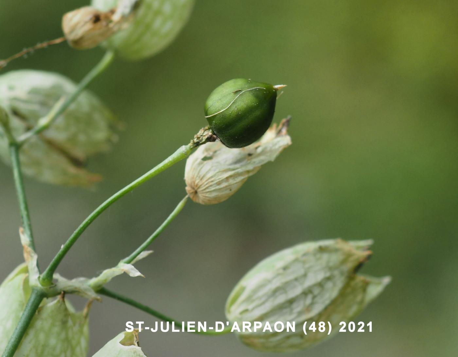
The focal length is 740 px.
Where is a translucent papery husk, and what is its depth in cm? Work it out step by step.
Location: (303, 292)
Edge pixels: (232, 321), (370, 253)
Apparent size = √((370 − 232)² + (321 − 253)²) = 154 px
True size ≈ 1.7 cm
Distance = focal length × true size / apparent size = 740 × 1.7 / 154 = 8.2 cm
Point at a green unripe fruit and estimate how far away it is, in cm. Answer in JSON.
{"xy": [241, 111], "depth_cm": 6.3}
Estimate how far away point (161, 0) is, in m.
0.092
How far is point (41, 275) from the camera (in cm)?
6.6
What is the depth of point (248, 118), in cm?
6.4
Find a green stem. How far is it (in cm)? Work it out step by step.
Location: (107, 204)
Edge pixels: (40, 277), (191, 144)
Apparent size = √((191 − 40)² + (277 − 144)²) = 201 px
True size ≈ 1.7 cm
Distance = focal length × true size / apparent size = 740 × 1.7 / 201 = 6.3 cm
